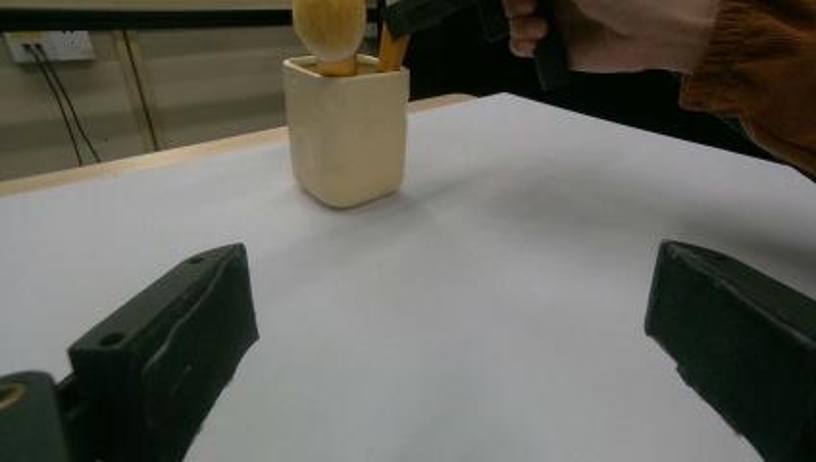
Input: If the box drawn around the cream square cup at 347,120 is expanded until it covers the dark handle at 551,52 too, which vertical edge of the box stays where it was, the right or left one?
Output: left
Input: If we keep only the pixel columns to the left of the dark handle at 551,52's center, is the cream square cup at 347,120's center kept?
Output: yes
